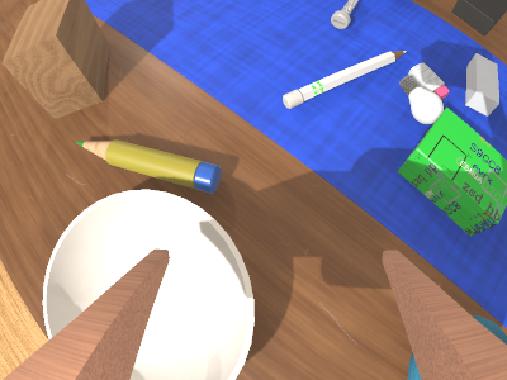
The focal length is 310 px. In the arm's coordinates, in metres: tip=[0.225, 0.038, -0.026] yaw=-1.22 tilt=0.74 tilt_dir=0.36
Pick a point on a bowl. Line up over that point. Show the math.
Bowl: at (186, 307)
Going straight down, the gripper lands at: (276, 266)
Gap right in the image ≈ -0.048 m
Gap up in the image ≈ -0.024 m
Image right, in the arm's axes = (cos(yaw), sin(yaw)) = (cos(-1.22), sin(-1.22)) = (0.344, -0.939)
Image up, in the arm's axes = (-sin(yaw), cos(yaw)) = (0.939, 0.344)
Move = gap right × image right + gap up × image up = -0.048 × (0.344, -0.939) + (-0.024) × (0.939, 0.344) = (-0.039, 0.037) m
Target = tip + move = (0.225, 0.038) + (-0.039, 0.037) = (0.186, 0.075) m
Length of the move = √((-0.039)² + 0.037²) = 0.054 m
Already lined up (within 0.02 m)? 0.054 ≥ 0.02, so no
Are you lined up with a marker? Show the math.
Marker: at (157, 164)
Going straight down, the gripper lands at: (276, 266)
Gap right in the image ≈ -0.069 m
Gap up in the image ≈ 0.055 m
Image right, in the arm's axes = (cos(yaw), sin(yaw)) = (cos(-1.22), sin(-1.22)) = (0.344, -0.939)
Image up, in the arm's axes = (-sin(yaw), cos(yaw)) = (0.939, 0.344)
Move = gap right × image right + gap up × image up = -0.069 × (0.344, -0.939) + 0.055 × (0.939, 0.344) = (0.028, 0.084) m
Target = tip + move = (0.225, 0.038) + (0.028, 0.084) = (0.253, 0.122) m
Length of the move = √(0.028² + 0.084²) = 0.089 m
Lined up (within 0.02 m)? 0.089 ≥ 0.02, so no
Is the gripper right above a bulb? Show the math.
Bulb: at (422, 101)
Going straight down, the gripper lands at: (276, 266)
Gap right in the image ≈ 0.096 m
Gap up in the image ≈ 0.099 m
Image right, in the arm's axes = (cos(yaw), sin(yaw)) = (cos(-1.22), sin(-1.22)) = (0.344, -0.939)
Image up, in the arm's axes = (-sin(yaw), cos(yaw)) = (0.939, 0.344)
Move = gap right × image right + gap up × image up = 0.096 × (0.344, -0.939) + 0.099 × (0.939, 0.344) = (0.126, -0.056) m
Target = tip + move = (0.225, 0.038) + (0.126, -0.056) = (0.351, -0.018) m
Length of the move = √(0.126² + (-0.056)²) = 0.138 m
Lined up (within 0.02 m)? 0.138 ≥ 0.02, so no
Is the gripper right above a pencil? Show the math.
Pencil: at (339, 79)
Going straight down, the gripper lands at: (276, 266)
Gap right in the image ≈ 0.043 m
Gap up in the image ≈ 0.124 m
Image right, in the arm's axes = (cos(yaw), sin(yaw)) = (cos(-1.22), sin(-1.22)) = (0.344, -0.939)
Image up, in the arm's axes = (-sin(yaw), cos(yaw)) = (0.939, 0.344)
Move = gap right × image right + gap up × image up = 0.043 × (0.344, -0.939) + 0.124 × (0.939, 0.344) = (0.131, 0.002) m
Target = tip + move = (0.225, 0.038) + (0.131, 0.002) = (0.356, 0.040) m
Length of the move = √(0.131² + 0.002²) = 0.131 m
Lined up (within 0.02 m)? 0.131 ≥ 0.02, so no
